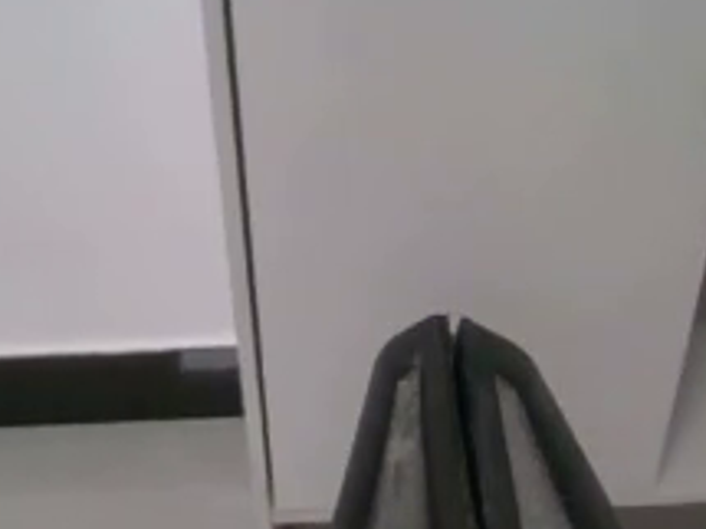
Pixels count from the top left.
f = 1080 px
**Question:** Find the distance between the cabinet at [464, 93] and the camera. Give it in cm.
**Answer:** About 44.9 cm.

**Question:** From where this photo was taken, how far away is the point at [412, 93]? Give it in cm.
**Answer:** That's 44.6 cm.

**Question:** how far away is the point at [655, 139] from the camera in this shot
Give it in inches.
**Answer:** Maybe 18.4 in.

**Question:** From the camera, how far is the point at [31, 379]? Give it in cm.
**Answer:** Its depth is about 77.8 cm.

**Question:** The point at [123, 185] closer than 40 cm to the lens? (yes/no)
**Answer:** no

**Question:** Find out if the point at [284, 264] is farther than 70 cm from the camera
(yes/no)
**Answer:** no

